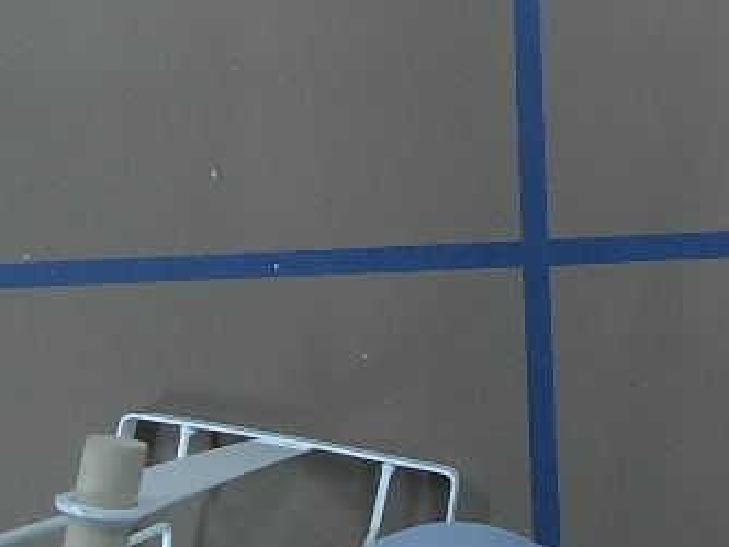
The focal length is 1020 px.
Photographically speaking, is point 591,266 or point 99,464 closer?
point 99,464

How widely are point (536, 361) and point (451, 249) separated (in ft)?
0.176

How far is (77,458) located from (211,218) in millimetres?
109

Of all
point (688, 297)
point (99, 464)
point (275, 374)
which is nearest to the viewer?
point (99, 464)

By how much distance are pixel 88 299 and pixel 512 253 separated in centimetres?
17.1

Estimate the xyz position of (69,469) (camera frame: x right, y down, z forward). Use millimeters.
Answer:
(-117, 78, 411)

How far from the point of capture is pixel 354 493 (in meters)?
0.388

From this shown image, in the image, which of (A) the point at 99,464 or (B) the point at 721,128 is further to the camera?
(B) the point at 721,128

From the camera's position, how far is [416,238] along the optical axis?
1.286ft

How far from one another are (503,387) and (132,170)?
0.564ft

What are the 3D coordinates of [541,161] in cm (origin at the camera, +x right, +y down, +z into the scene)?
(6.7, -4.3, 38.5)

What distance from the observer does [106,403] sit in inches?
16.17

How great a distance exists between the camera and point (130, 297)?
1.353 feet

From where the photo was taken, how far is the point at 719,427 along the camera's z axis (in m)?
0.365

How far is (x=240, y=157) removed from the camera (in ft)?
1.338

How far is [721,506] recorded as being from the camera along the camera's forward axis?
36.3cm

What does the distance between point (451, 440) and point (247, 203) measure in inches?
4.82

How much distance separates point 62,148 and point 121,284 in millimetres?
62

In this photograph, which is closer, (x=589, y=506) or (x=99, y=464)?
(x=99, y=464)

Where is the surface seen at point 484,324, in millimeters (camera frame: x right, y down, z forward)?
(45, 19, 384)

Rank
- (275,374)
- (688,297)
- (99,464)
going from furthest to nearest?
(275,374) > (688,297) > (99,464)

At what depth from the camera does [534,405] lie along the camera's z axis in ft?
1.241

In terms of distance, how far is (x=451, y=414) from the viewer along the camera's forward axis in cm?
38.4
